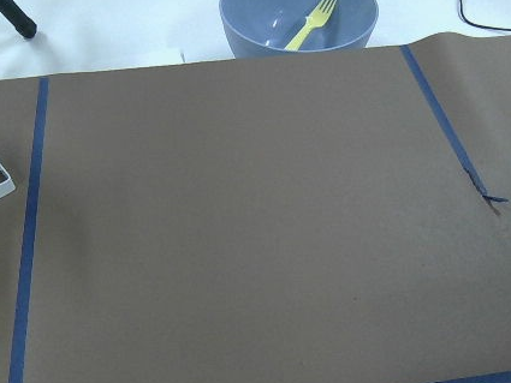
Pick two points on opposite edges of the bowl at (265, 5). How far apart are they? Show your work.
Physical size ≈ 19.5 cm
Opposite edges: (221, 15), (375, 2)
Size in pixels = √((375 - 221)² + (15 - 2)²) = 155 px
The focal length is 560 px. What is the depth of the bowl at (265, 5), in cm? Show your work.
Distance = focal length · physical size / size in pixels = 560 · 19.5 / 155 = 70.5 cm
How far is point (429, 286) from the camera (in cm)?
45.0
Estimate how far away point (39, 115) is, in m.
0.563
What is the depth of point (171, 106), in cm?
57.2
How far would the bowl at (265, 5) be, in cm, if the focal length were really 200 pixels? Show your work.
Distance = focal length · physical size / size in pixels = 200 · 19.5 / 155 = 25.2 cm
